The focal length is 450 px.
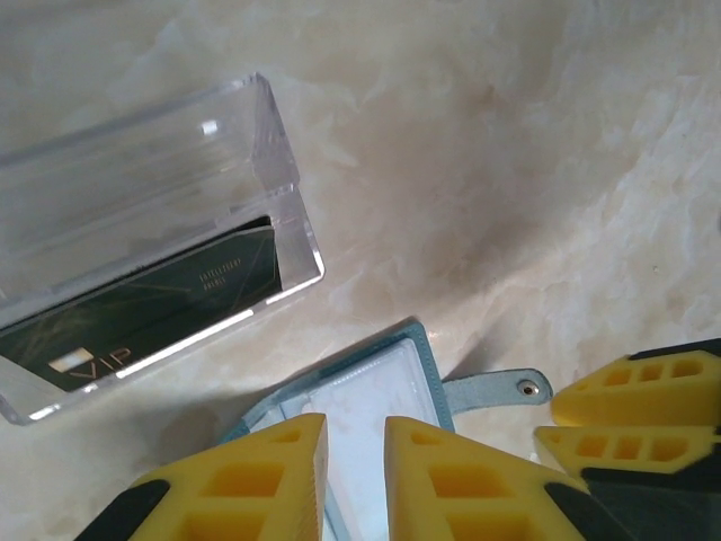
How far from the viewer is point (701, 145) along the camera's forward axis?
298 mm

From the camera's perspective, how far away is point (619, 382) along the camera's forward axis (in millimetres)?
174

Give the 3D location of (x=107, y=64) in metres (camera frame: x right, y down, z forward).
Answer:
(-0.089, -0.076, 0.159)

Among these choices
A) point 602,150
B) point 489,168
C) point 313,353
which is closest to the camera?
point 313,353

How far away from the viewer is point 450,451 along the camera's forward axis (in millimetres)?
73

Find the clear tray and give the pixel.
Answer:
[276,135]

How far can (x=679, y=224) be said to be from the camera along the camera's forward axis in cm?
30.2

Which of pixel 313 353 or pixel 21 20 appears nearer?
pixel 21 20

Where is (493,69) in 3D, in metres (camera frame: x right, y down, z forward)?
(0.072, -0.104, 0.224)

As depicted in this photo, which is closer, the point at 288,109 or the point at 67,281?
the point at 67,281

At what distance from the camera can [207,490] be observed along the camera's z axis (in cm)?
6.4

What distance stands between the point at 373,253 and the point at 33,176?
0.453ft

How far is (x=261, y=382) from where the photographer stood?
20.1cm

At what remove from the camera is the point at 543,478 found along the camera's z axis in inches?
2.54

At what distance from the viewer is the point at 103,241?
167mm

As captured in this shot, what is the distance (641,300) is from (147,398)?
1.003ft

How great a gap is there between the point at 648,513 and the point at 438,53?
0.648 ft

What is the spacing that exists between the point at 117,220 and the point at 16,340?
0.06 metres
